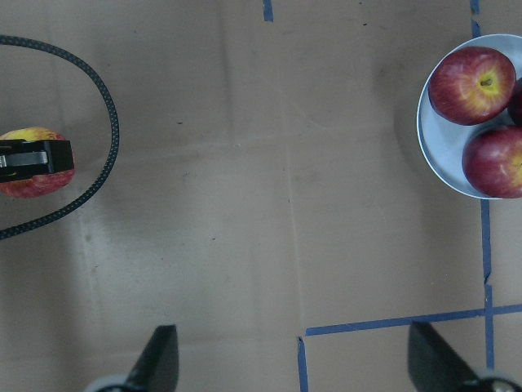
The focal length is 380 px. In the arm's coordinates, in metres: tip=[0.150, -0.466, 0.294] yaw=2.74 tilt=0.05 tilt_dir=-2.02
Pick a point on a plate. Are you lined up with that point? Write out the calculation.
Plate: at (443, 139)
Where the gripper would land: (273, 233)
Error right in the picture ≈ 0.198 m
Error up in the picture ≈ 0.108 m
Picture right, in the arm's axes = (cos(yaw), sin(yaw)) = (cos(2.74), sin(2.74)) = (-0.920, 0.391)
Picture up, in the arm's axes = (-sin(yaw), cos(yaw)) = (-0.391, -0.920)
Move = error right × picture right + error up × picture up = 0.198 × (-0.920, 0.391) + 0.108 × (-0.391, -0.920) = (-0.224, -0.022) m
Target = tip + move = (0.150, -0.466) + (-0.224, -0.022) = (-0.074, -0.488) m
Distance to move = √((-0.224)² + (-0.022)²) = 0.225 m
Lined up (within 0.02 m)? 0.225 ≥ 0.02, so no
